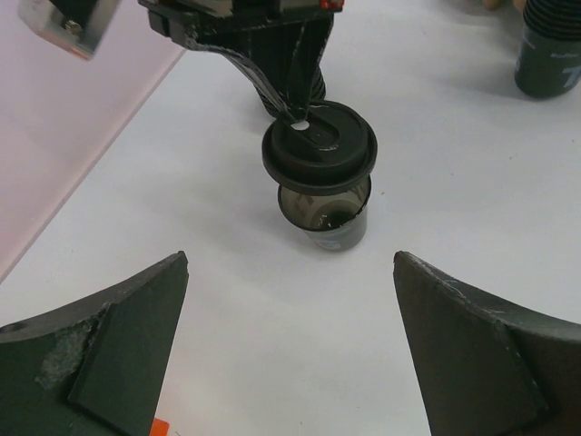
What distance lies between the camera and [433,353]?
109 mm

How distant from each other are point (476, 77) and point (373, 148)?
0.287 meters

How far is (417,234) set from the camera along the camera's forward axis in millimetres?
383

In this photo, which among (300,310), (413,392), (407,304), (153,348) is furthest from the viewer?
(300,310)

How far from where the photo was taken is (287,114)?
0.267 metres

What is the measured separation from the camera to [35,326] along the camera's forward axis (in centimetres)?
7.6

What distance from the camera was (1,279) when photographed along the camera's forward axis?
53.1cm

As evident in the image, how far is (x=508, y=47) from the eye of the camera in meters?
0.455

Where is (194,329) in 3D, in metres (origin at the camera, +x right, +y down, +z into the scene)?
(-0.114, 0.125, 0.407)

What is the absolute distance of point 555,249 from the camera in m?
0.339

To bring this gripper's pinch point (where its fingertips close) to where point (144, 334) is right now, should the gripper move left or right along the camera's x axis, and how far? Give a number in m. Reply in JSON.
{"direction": "left", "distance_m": 0.043}

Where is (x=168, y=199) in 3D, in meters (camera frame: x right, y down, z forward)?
(-0.178, -0.030, 0.503)

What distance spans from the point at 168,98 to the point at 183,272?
53.9cm

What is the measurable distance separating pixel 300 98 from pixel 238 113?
0.299m

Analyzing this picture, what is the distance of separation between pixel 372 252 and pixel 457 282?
28.1cm

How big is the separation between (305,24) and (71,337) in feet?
0.706

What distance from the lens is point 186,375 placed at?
0.385 meters

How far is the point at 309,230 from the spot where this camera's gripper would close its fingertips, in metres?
0.167

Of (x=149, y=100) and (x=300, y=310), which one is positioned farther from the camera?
(x=149, y=100)

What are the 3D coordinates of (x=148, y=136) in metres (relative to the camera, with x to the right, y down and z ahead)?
(-0.236, -0.136, 0.573)

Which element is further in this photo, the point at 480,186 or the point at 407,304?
the point at 480,186

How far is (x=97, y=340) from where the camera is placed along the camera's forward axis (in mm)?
82

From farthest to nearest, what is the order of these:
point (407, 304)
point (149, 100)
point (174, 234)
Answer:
point (149, 100) > point (174, 234) > point (407, 304)

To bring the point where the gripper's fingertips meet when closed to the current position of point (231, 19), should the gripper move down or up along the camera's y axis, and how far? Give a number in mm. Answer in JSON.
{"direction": "up", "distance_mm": 123}

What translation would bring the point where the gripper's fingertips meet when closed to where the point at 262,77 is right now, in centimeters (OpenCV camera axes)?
(-1.8, -11.0, 8.0)

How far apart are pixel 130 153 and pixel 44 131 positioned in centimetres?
12.0

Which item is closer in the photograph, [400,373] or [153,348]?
[153,348]
